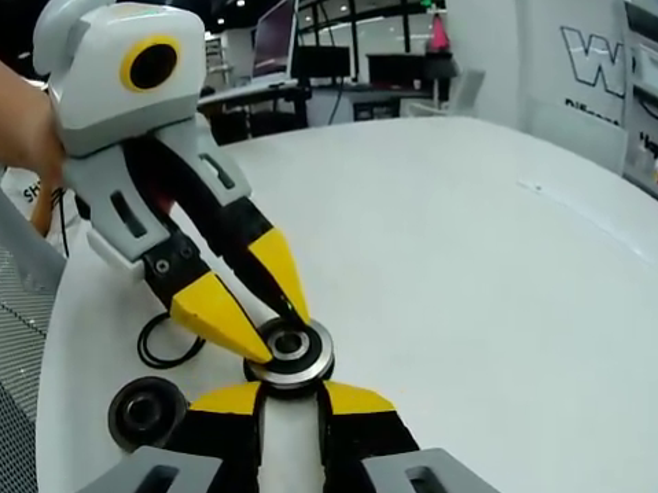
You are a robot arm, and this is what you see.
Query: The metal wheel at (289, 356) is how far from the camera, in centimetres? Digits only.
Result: 12.2
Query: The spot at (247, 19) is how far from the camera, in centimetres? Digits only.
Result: 328.9
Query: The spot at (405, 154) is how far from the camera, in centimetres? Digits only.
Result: 45.3
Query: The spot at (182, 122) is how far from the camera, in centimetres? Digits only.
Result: 11.9
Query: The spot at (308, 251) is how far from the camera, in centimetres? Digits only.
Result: 22.5
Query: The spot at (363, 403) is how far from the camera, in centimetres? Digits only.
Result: 9.0
